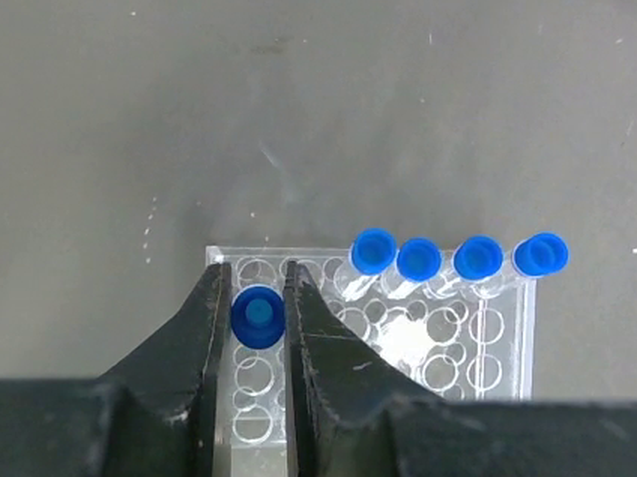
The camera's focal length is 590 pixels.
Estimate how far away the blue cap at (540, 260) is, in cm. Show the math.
True size ≈ 1.3 cm
Opposite edges: (540, 233), (540, 275)
Size in pixels = 275 - 233 = 42 px
Depth = focal length * true size / size in pixels = 590 * 1.3 / 42 = 18.3 cm
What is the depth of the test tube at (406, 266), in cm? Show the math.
True size ≈ 1.1 cm
Opposite edges: (397, 257), (423, 282)
Size in pixels = sqrt((423 - 397)^2 + (282 - 257)^2) = 36 px
Depth = focal length * true size / size in pixels = 590 * 1.1 / 36 = 18.0 cm
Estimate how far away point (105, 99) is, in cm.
24.7
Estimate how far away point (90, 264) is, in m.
0.248
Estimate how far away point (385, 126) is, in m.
0.263
